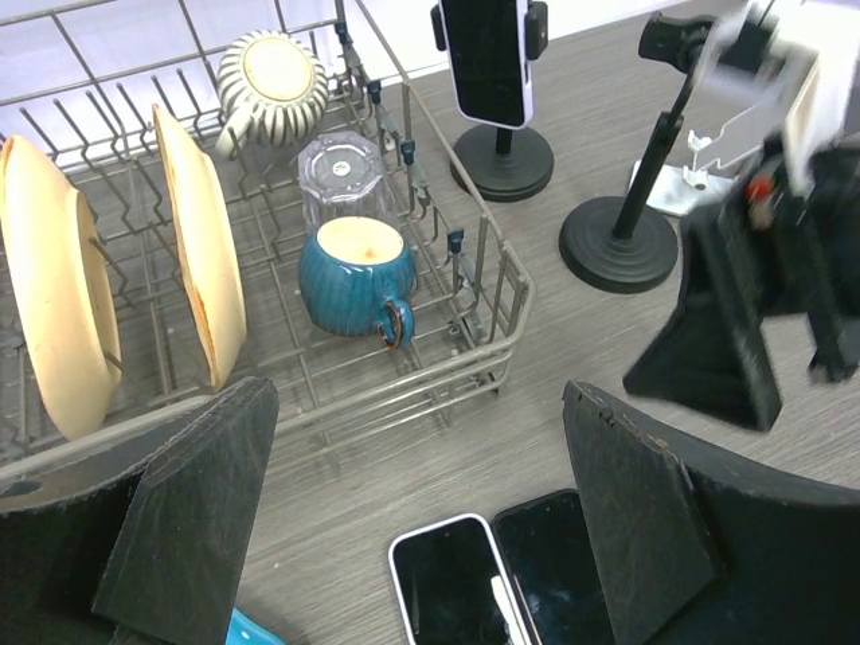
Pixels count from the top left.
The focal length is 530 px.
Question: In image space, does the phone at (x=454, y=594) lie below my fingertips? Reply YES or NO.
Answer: YES

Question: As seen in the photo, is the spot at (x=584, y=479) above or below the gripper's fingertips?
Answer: below

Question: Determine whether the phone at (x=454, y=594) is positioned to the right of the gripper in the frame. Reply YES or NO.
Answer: YES

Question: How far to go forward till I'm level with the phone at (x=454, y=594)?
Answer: 0.5 centimeters

